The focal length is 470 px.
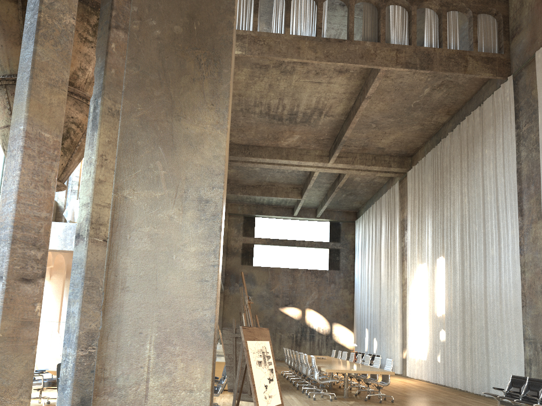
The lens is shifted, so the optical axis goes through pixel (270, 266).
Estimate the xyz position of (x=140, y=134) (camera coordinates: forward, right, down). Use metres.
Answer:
(4.70, -1.32, -1.33)

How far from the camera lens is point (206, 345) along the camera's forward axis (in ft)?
14.6

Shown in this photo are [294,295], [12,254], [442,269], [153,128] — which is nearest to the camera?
[12,254]

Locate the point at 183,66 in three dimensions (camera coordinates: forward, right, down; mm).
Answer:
(4841, -912, -2073)

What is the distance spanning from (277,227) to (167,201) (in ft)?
177

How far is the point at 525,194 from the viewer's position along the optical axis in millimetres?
11862

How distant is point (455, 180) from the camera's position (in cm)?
1546

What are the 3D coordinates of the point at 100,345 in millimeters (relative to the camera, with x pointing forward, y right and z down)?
(4374, -1605, 750)

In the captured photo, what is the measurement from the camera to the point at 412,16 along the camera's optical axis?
12871 mm

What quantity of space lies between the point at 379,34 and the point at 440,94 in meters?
3.36

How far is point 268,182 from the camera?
24.3 m

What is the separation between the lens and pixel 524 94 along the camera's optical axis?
1217 cm

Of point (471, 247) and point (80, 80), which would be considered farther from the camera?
point (471, 247)

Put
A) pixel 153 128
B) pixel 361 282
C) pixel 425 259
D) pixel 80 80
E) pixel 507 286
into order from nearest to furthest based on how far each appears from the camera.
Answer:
pixel 153 128, pixel 80 80, pixel 507 286, pixel 425 259, pixel 361 282

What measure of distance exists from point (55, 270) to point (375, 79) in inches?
423

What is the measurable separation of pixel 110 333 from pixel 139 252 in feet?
2.68

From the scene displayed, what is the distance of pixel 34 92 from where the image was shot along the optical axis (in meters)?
3.91

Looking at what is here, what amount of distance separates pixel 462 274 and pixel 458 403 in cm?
452

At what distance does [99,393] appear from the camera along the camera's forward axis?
170 inches

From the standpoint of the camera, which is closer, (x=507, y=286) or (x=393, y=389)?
(x=507, y=286)

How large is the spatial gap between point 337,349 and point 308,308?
301 cm

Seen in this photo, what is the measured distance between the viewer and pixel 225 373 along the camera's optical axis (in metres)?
8.43

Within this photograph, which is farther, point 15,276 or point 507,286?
point 507,286
